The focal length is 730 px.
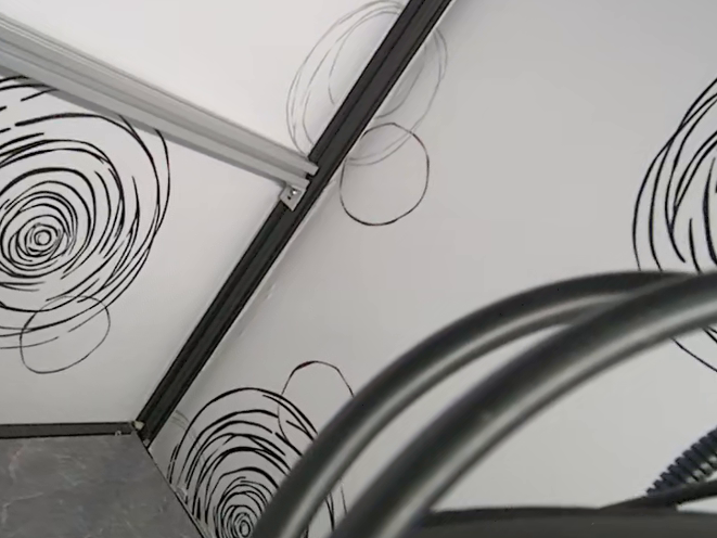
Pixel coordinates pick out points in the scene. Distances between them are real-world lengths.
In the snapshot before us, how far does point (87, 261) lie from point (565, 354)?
78.5 centimetres

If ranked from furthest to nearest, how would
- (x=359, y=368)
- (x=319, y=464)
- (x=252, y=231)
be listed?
1. (x=252, y=231)
2. (x=359, y=368)
3. (x=319, y=464)

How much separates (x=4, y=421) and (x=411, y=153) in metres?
0.584

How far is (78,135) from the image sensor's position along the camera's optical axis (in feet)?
2.262

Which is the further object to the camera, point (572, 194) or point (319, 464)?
point (572, 194)

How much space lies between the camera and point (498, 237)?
32.94 inches

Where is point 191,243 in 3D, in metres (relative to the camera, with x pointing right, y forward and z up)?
(-0.212, 0.892, 0.028)

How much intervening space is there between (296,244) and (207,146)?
0.760 feet

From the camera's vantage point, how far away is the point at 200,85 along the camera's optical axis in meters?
0.754

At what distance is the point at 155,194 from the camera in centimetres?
80.3

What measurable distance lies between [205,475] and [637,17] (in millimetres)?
711

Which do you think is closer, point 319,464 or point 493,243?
point 319,464

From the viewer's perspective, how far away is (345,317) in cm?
91.8

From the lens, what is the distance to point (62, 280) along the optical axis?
2.559ft

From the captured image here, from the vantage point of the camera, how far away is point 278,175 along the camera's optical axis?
900 millimetres

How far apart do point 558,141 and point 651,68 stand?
0.317 ft

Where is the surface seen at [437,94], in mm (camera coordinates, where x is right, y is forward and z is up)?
(80, 901, 182)

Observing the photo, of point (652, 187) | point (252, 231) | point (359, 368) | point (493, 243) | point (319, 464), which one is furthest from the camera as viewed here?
point (252, 231)

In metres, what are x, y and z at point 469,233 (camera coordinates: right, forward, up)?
(0.112, 0.852, 0.031)

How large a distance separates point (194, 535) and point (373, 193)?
46.3 centimetres

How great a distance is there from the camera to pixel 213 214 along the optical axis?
0.887 meters

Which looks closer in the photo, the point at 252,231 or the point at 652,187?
the point at 652,187

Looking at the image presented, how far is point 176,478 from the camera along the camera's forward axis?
3.327 ft
